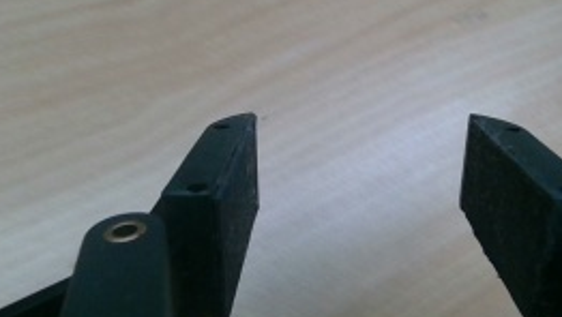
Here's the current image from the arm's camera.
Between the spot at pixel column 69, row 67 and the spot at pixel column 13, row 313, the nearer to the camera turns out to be the spot at pixel column 13, row 313.
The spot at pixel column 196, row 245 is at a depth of 0.076 meters.
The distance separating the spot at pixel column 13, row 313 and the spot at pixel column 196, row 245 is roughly 0.025 meters.
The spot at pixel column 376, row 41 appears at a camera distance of 0.200 meters.
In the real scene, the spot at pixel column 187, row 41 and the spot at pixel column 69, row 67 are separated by 0.048 meters, point to point.
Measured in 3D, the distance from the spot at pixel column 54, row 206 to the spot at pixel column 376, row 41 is 0.141 meters.
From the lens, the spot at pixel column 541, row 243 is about 0.071 meters away.
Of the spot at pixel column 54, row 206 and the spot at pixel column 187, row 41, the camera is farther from the spot at pixel column 187, row 41.
